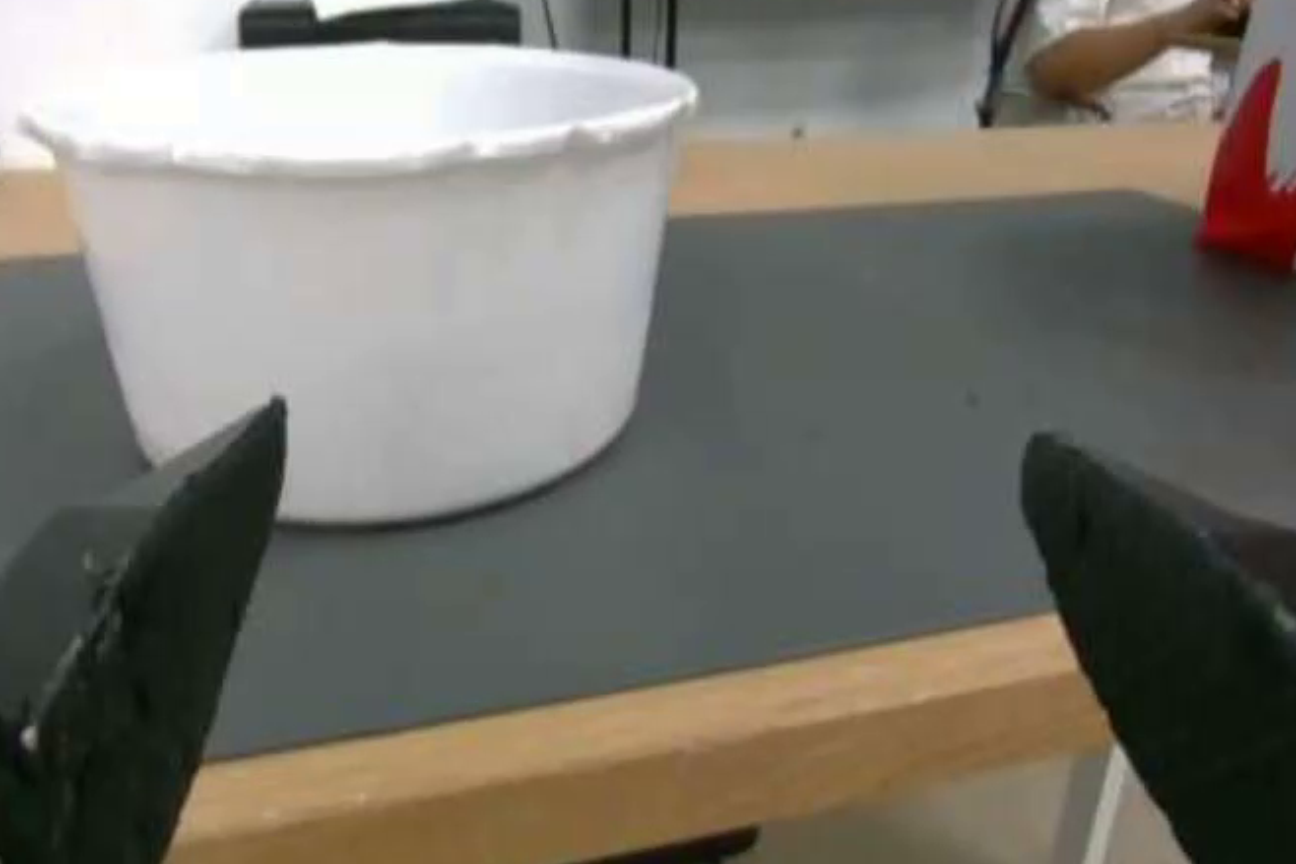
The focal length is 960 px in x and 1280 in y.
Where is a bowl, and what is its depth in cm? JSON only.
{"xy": [371, 284], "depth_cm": 27.4}
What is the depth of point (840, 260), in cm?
56.5
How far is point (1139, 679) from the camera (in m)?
0.10
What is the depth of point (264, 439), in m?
0.12
